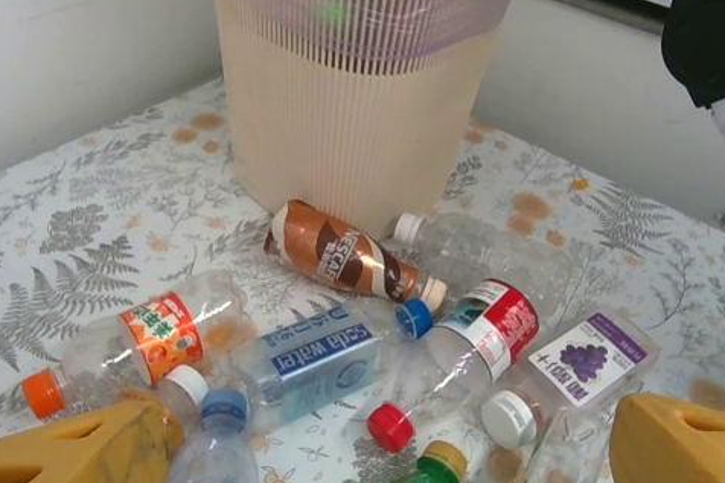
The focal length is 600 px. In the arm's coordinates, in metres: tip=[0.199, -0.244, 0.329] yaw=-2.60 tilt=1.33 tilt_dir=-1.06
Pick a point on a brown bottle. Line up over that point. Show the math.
Brown bottle: pixel (344, 253)
Spot straight below the gripper: below the image
Error right in the image: about -0.002 m
Error up in the image: about 0.323 m
Image right, in the arm's axes = (cos(yaw), sin(yaw)) = (cos(-2.60), sin(-2.60)) = (-0.857, -0.516)
Image up, in the arm's axes = (-sin(yaw), cos(yaw)) = (0.516, -0.857)
Move = error right * image right + error up * image up = -0.002 * (-0.857, -0.516) + 0.323 * (0.516, -0.857) = (0.168, -0.276) m
Goal = tip + move = (0.199, -0.244) + (0.168, -0.276) = (0.367, -0.520) m
Length of the move = sqrt(0.168^2 + (-0.276)^2) = 0.323 m
Lined up before moving (within 0.02 m)? 0.323 >= 0.02, so no
